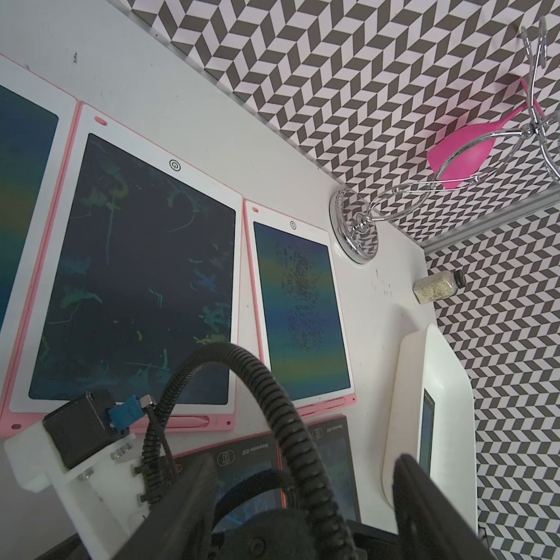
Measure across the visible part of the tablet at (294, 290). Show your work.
True size ≈ 27.6 cm
Edge pixels: (282, 214), (312, 404)
Apparent size = √((312 − 282)² + (404 − 214)²) = 192 px
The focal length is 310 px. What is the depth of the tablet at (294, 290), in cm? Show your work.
Distance from the camera = focal length × true size / apparent size = 310 × 27.6 / 192 = 44.6 cm
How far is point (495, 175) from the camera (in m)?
0.690
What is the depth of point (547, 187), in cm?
77.2
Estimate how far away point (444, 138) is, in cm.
58.9
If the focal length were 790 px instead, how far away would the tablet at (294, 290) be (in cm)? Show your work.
Distance from the camera = focal length × true size / apparent size = 790 × 27.6 / 192 = 113.6 cm
